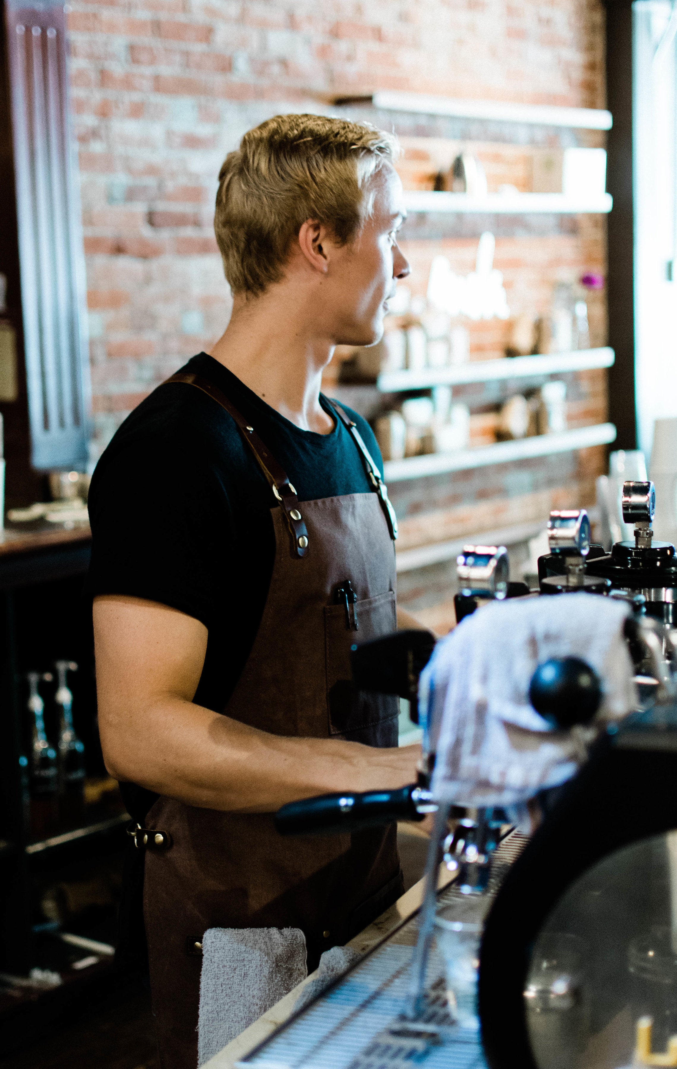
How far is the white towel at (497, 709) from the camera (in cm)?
75.8
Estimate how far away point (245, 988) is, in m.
1.332
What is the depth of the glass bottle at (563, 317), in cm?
504.7
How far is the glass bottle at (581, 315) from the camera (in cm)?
520.3
